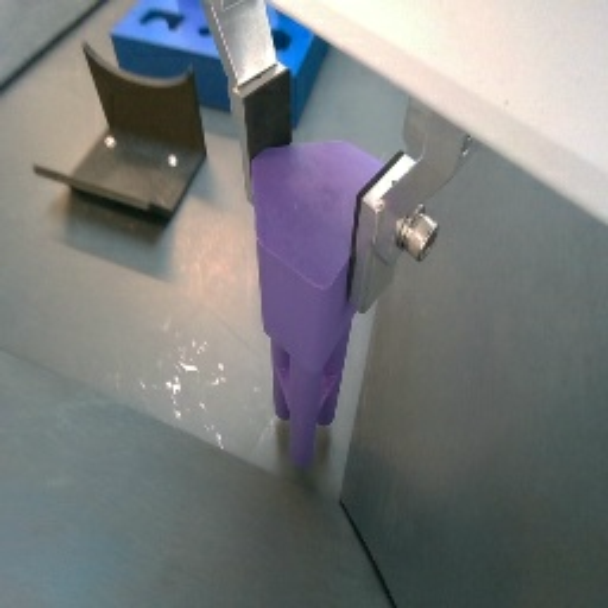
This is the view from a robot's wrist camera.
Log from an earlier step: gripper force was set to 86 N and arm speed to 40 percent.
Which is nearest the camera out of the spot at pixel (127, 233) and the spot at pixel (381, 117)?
spot at pixel (127, 233)
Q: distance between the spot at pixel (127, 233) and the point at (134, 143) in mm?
96
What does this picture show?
A robot gripper is holding a purple plastic part with several prongs over a grey metal surface, with a dark bracket and a blue block with cutouts behind it.
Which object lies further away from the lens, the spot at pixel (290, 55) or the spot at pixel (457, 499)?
spot at pixel (290, 55)
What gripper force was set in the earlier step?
The gripper force was set to 86 N.
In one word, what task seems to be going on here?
Grasping
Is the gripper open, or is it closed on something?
Closed on a purple part
